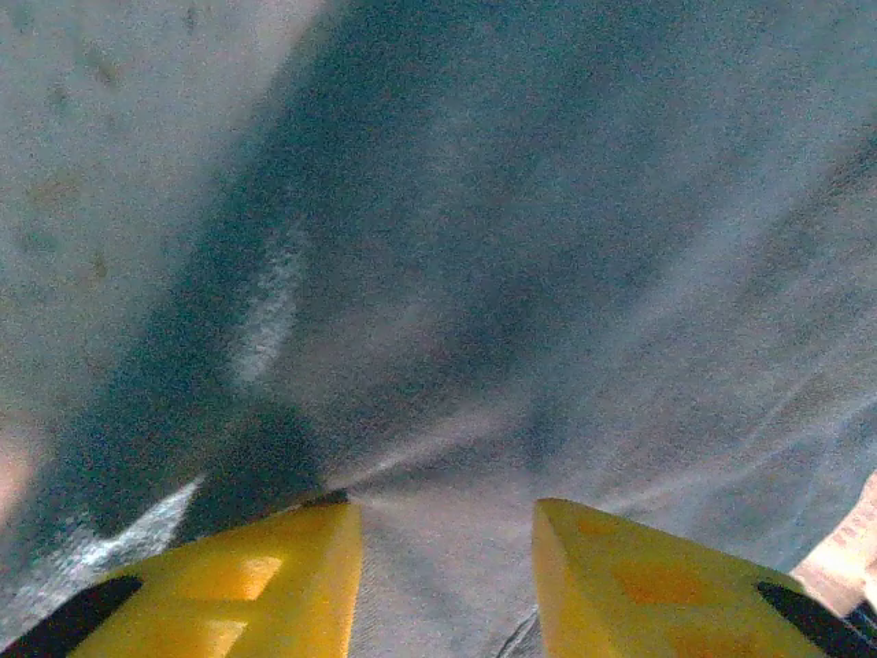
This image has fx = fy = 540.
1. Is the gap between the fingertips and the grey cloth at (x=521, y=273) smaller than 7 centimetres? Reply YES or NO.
YES.
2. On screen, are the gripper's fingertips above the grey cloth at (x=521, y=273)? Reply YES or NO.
NO.
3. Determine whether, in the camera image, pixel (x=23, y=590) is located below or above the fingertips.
Below.
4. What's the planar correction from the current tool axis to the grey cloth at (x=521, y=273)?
1.2 centimetres to the right, 4.2 centimetres up.
